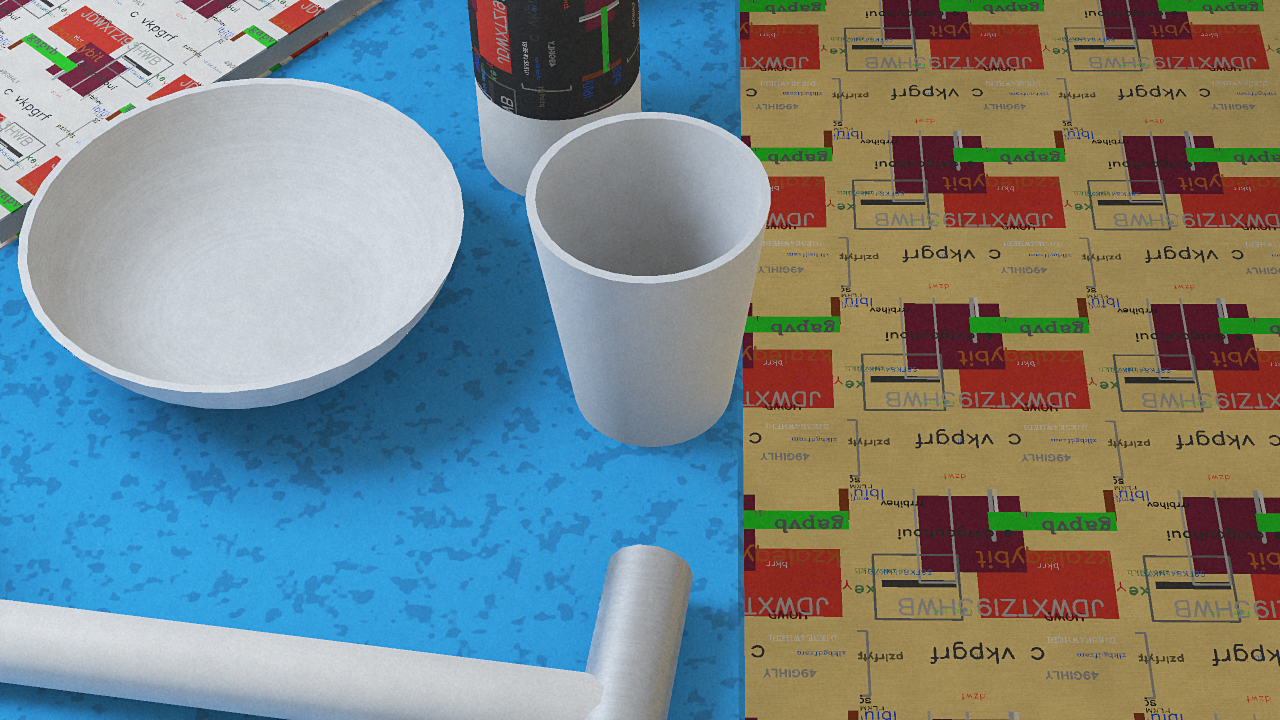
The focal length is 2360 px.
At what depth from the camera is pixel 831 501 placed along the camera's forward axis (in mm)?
1550

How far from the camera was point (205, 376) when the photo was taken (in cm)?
80.2

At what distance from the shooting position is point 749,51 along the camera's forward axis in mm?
1851

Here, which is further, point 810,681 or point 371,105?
point 810,681

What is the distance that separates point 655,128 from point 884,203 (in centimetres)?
99.3

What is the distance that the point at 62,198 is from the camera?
0.816 metres

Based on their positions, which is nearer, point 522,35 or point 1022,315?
point 522,35

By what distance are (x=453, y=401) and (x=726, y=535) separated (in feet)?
0.355

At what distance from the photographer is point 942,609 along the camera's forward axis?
58.67 inches

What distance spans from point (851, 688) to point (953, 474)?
0.185 m

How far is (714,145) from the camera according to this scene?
2.475ft

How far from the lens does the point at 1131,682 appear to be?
145.1 cm

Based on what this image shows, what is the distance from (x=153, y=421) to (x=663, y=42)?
10.15 inches

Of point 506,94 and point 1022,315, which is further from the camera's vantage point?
point 1022,315

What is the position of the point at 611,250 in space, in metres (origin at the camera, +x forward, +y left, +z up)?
(0.787, 0.010, 0.037)

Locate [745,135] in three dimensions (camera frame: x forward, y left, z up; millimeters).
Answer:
(1787, -80, 170)

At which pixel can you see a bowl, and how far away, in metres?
(242, 241), 0.845 metres

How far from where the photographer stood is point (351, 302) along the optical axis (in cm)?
82.4
